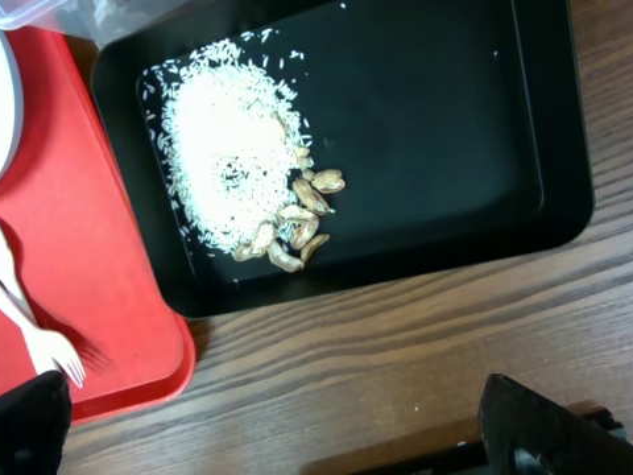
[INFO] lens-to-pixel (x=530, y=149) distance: 28.1 cm
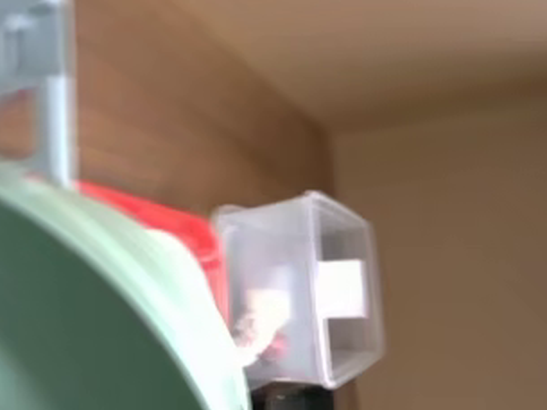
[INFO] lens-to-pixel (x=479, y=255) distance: 102.2 cm
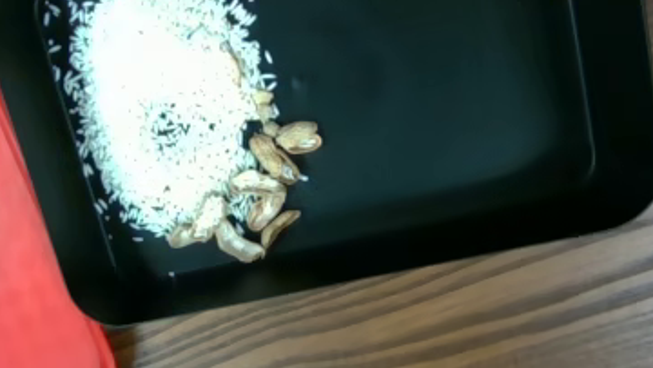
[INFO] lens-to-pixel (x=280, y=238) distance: 30.5 cm
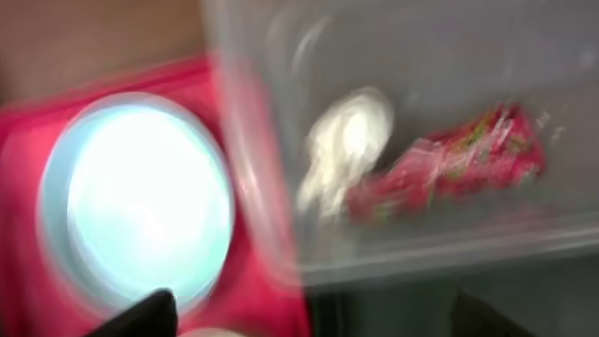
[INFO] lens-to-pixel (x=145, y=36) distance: 31.9 cm
